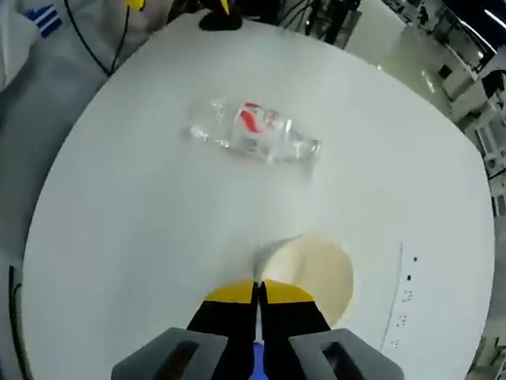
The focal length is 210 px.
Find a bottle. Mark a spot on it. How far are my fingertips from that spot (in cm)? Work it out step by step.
Where the fingertips would meet: at (271, 271), depth ≈ 12.8 cm
Bottle: at (244, 126), depth ≈ 21.3 cm
Ahead = object depth − fingertip depth = 21.3 − 12.8 = 8.5 cm
Right of the fingertips ≈ -2.2 cm
Down from the fingertips ≈ -12.1 cm
Straight-line distance = √(ahead² + right² + down²) = √(8.5² + (-2.2)² + (-12.1)²) = 14.9 cm
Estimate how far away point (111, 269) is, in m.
0.19
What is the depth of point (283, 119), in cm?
22.2
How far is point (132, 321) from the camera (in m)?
0.17
